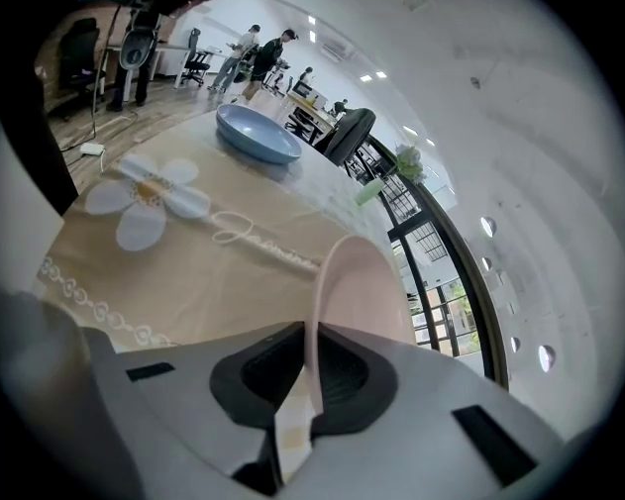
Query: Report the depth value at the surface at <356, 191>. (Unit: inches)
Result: 25.9 inches
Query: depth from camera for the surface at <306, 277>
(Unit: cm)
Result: 24.2 centimetres
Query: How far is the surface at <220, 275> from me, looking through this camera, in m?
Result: 0.160 metres
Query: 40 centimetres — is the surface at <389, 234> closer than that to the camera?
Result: No
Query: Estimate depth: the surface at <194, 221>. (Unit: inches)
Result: 6.5 inches
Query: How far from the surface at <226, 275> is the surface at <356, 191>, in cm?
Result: 65.5 centimetres
